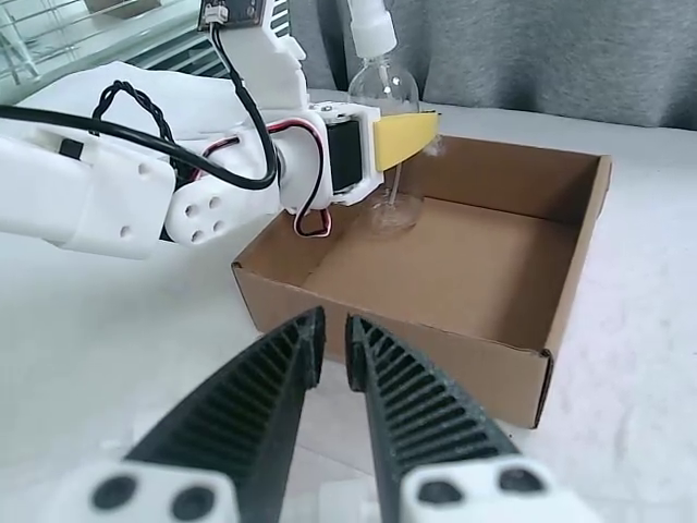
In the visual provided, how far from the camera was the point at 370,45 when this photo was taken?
0.868 ft

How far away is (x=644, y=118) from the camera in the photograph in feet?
1.40

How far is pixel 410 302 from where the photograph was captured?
30.3 centimetres

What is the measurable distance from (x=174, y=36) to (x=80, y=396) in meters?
0.79

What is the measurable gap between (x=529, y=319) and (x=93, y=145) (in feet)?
0.76

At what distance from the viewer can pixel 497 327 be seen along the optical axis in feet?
0.92

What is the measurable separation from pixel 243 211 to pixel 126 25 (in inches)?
31.09

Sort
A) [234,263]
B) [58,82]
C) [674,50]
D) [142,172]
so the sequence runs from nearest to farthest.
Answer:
[142,172], [234,263], [674,50], [58,82]

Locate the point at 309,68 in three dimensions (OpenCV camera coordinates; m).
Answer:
(-0.055, -0.221, 0.563)

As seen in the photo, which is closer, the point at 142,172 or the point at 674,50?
the point at 142,172

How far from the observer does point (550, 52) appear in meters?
0.42

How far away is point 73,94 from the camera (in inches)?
24.61

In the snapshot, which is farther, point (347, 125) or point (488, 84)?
point (488, 84)

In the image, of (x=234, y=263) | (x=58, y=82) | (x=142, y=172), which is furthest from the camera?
(x=58, y=82)

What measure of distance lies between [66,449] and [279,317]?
12.0cm

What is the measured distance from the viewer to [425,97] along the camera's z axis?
1.677 ft

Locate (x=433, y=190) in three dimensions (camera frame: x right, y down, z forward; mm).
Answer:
(58, -54, 372)

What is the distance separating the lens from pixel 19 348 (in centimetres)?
29.4

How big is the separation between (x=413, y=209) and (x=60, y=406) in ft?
0.82

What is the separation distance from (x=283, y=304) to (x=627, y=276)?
0.683 feet

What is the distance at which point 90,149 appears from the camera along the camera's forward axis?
0.16 meters

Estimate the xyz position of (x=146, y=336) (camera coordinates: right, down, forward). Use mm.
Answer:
(-125, 44, 291)

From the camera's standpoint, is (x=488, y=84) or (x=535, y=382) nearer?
(x=535, y=382)
